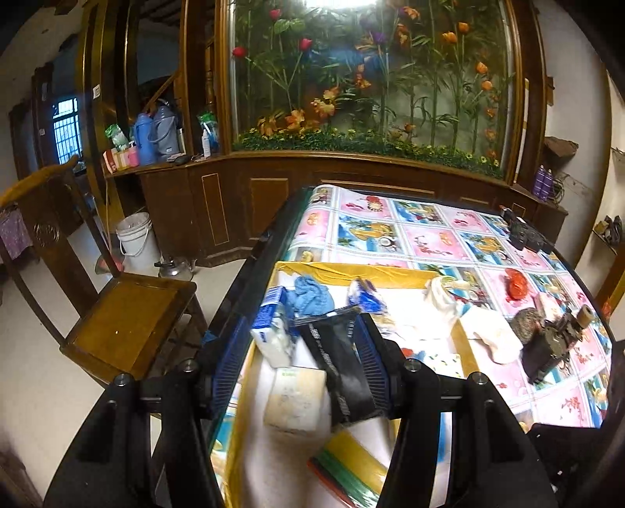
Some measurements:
- the spot at (x=97, y=198) observed depth: 4.7 feet
- camera range to the spot at (x=109, y=290): 2.2 feet
- sensor-to-spot at (x=336, y=92) distance: 3.4 feet
- the spot at (x=233, y=201) z distance from camera: 4.7 feet
- the spot at (x=109, y=290) / the spot at (x=336, y=92) distance: 4.6 feet
